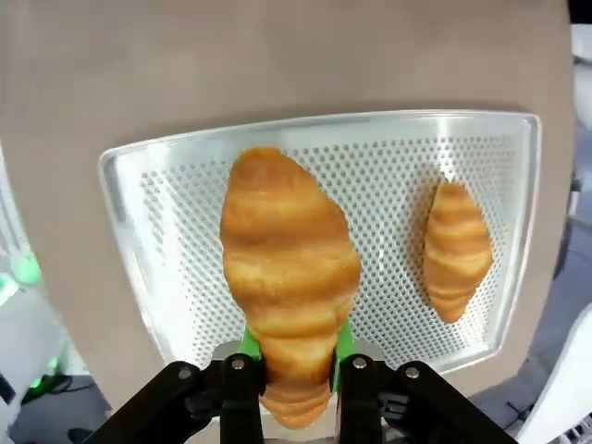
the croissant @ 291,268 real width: 1.7 in.
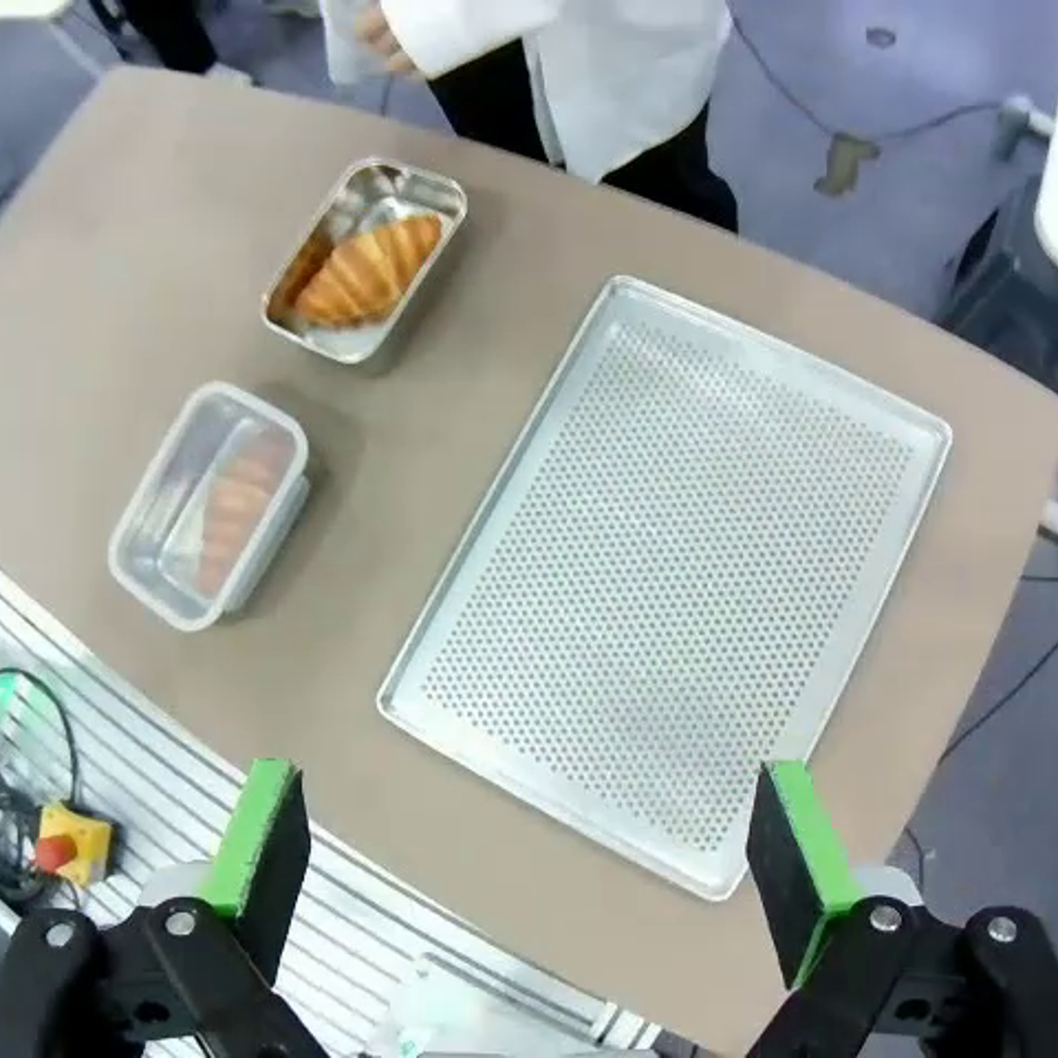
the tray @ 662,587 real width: 12.3 in.
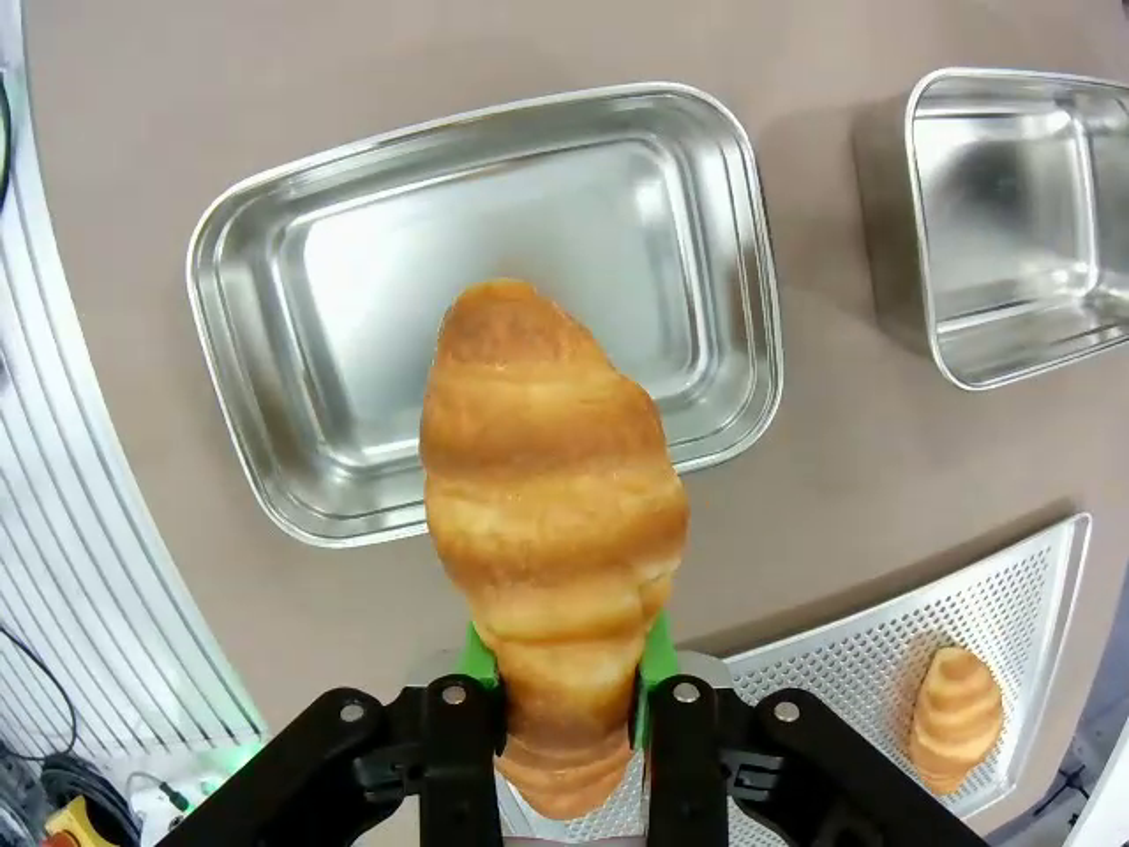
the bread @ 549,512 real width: 1.7 in.
